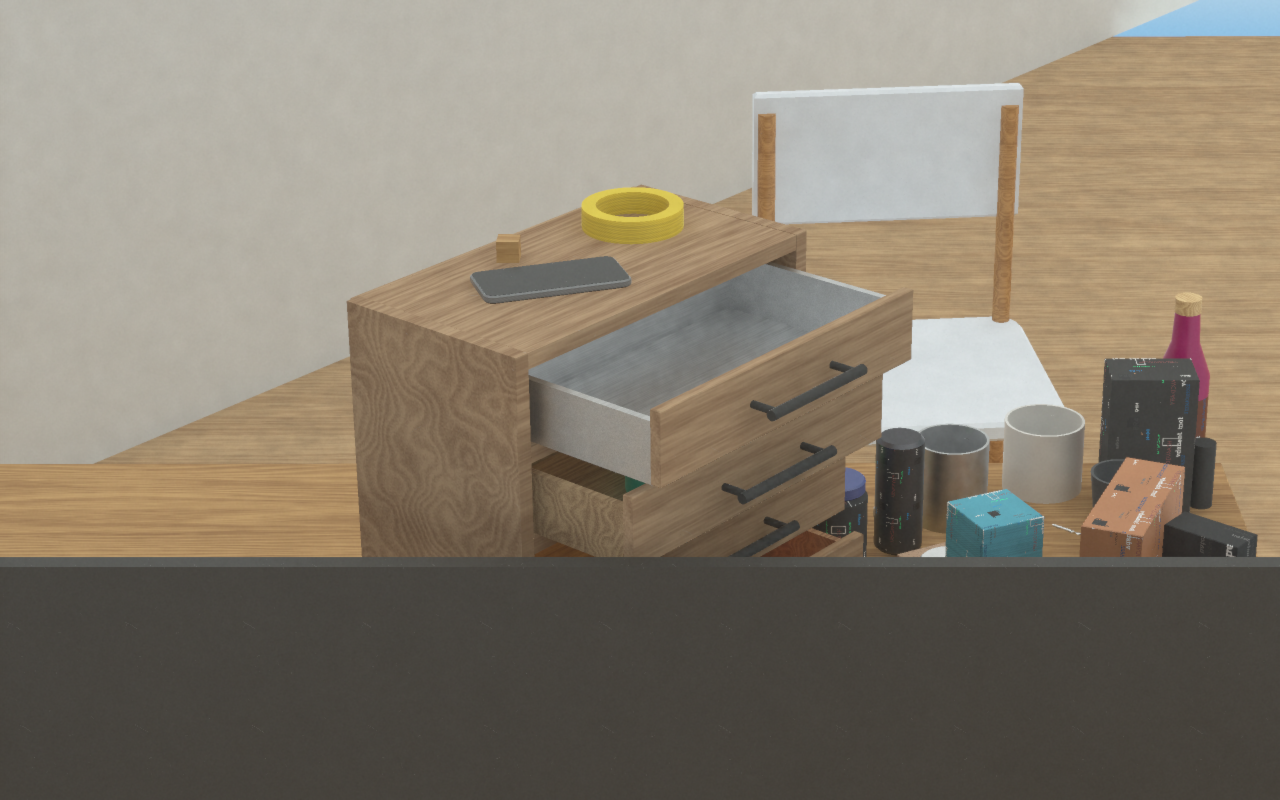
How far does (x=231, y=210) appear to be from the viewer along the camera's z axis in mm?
5167

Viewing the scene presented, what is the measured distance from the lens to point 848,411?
9.064 ft

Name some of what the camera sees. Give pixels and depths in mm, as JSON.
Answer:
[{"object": "cylinder", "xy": [1203, 473], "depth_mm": 3116}, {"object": "can", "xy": [899, 491], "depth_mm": 3003}]

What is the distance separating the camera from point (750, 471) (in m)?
2.659

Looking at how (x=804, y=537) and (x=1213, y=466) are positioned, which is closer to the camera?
(x=804, y=537)

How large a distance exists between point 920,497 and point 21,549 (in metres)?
1.000

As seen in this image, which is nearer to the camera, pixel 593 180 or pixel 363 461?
pixel 363 461

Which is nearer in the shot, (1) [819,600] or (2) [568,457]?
(1) [819,600]

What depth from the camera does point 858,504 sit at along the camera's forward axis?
9.676 ft

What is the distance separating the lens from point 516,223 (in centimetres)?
580.0

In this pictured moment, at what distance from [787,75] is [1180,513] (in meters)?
3.744

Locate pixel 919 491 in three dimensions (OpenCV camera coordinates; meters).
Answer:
(0.305, 0.100, 3.014)

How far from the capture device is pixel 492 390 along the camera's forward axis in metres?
2.570

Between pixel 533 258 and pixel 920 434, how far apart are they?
0.509 meters

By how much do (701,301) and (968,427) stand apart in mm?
424

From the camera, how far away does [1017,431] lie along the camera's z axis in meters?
3.134

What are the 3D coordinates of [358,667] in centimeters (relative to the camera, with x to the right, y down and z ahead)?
(-26.3, 25.0, 257.7)

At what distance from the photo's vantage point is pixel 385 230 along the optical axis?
18.045ft
